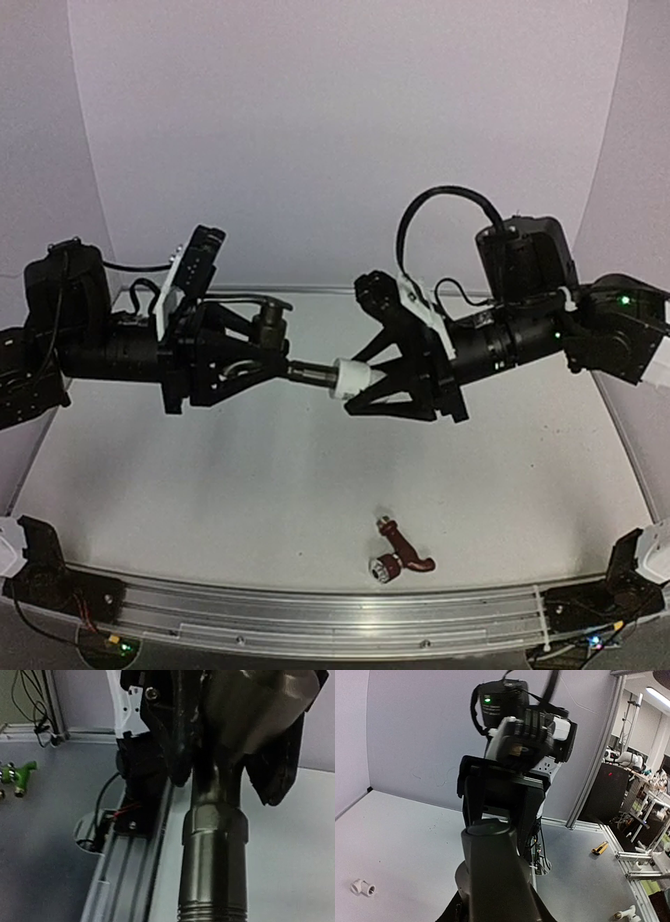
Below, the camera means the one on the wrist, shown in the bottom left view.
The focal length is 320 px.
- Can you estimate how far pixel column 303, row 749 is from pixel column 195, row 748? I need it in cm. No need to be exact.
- 66cm
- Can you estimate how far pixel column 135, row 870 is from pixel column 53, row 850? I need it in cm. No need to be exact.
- 15cm
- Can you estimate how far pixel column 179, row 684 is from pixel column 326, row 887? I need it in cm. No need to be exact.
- 49cm
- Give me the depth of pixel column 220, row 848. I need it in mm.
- 83mm
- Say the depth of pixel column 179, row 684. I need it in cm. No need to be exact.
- 9cm
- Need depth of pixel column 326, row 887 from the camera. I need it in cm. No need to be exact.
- 47cm
